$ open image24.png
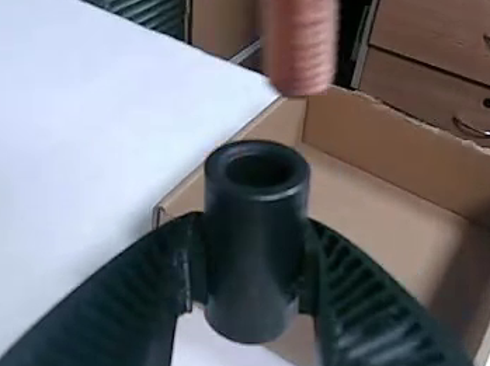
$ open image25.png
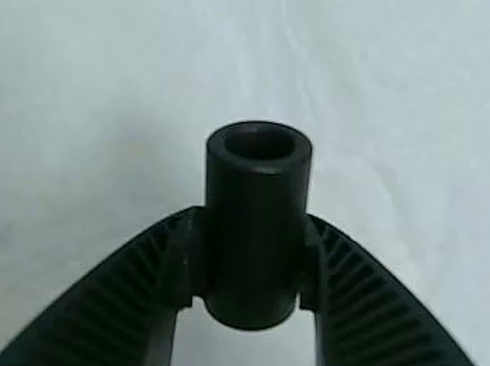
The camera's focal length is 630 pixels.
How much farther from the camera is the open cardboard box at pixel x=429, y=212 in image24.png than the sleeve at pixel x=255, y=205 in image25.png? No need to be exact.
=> 27 centimetres.
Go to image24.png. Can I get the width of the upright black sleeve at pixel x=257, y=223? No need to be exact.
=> 2 centimetres.
